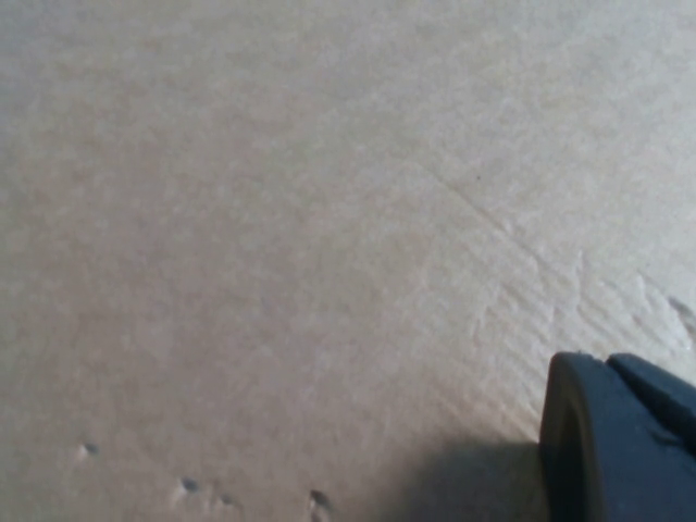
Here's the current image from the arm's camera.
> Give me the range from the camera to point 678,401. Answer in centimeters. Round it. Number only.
10
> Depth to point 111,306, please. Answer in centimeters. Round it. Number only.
15
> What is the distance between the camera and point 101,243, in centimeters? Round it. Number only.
16
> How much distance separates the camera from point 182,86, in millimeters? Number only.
200
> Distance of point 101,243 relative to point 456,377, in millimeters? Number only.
91
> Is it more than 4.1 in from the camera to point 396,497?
yep
